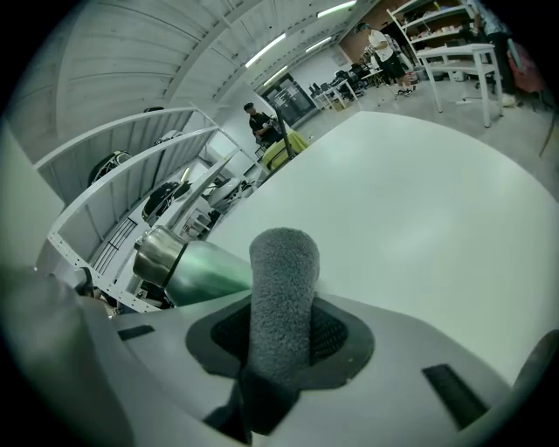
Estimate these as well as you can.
lens-to-surface at 328,143 distance: 28cm
front-most of the surface at 169,163, the surface at 251,168: The surface at 169,163
deeper of the surface at 370,257 and the surface at 335,262: The surface at 335,262
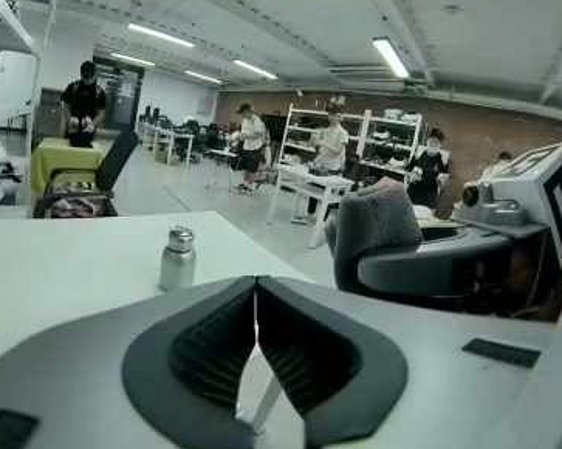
lens-to-surface at 401,259 distance: 14cm
front-most of the surface at 426,41, the surface at 287,87: The surface at 426,41
deeper of the surface at 42,169 and the surface at 429,73: The surface at 429,73
